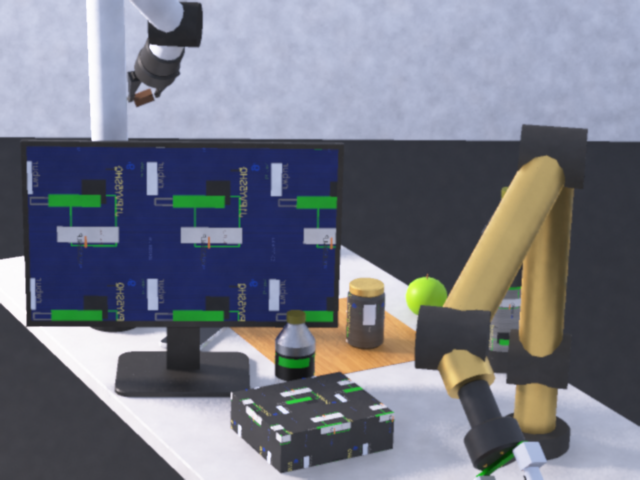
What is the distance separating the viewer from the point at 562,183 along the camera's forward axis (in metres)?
2.473

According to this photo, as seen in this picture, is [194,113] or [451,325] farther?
[194,113]

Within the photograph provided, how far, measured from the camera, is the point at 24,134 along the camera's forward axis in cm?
667.7

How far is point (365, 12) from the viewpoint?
260.13 inches

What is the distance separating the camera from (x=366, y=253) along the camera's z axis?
5576 mm

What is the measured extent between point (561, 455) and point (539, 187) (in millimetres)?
482

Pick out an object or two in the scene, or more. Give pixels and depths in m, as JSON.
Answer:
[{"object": "jar", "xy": [365, 313], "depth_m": 3.049}, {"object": "box", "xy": [311, 421], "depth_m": 2.660}]

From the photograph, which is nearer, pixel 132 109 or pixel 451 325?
pixel 451 325

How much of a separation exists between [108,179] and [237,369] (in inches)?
15.44

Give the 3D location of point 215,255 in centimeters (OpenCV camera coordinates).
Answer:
(-16.9, 2.5, 288.1)

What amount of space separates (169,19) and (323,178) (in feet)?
1.451

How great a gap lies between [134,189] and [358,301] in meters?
0.456

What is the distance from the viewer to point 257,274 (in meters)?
2.896

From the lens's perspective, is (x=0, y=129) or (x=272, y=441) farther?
(x=0, y=129)

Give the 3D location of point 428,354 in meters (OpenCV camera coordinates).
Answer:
(0.140, 0.148, 2.307)

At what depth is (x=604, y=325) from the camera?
5063mm

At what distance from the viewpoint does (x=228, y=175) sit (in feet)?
9.308

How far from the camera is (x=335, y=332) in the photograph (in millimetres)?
3147
